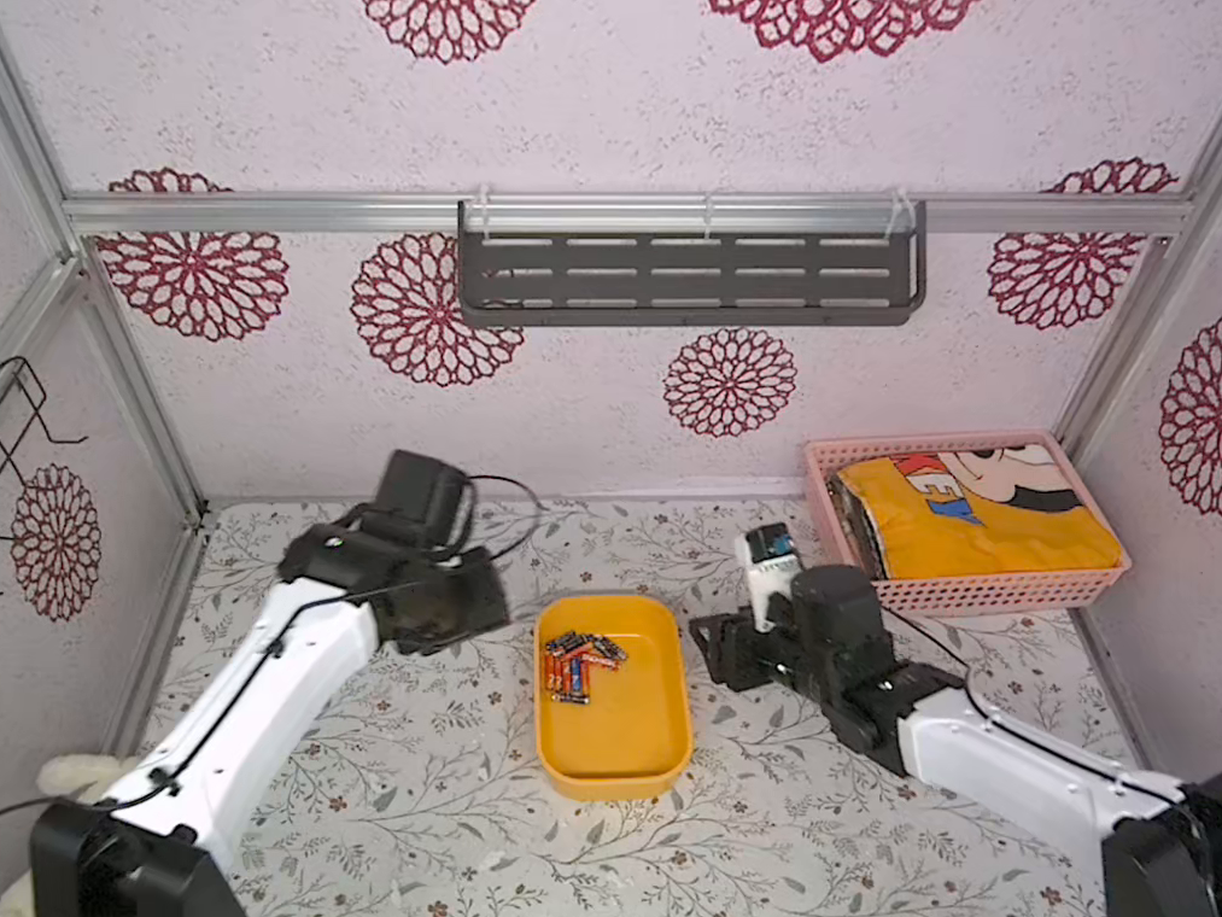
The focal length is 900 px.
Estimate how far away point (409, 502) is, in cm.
64.3
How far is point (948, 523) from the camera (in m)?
1.090
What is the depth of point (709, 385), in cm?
115.7
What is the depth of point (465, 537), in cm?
71.7
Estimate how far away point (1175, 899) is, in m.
0.450
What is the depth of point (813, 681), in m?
0.741
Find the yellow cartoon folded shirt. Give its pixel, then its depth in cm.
(966, 513), 112.2 cm
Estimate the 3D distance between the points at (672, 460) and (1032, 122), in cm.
55.4
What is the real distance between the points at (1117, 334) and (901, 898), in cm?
71.1
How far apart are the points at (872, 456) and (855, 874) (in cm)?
57.4
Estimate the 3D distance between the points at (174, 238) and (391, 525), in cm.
56.9
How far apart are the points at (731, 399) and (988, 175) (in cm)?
37.6
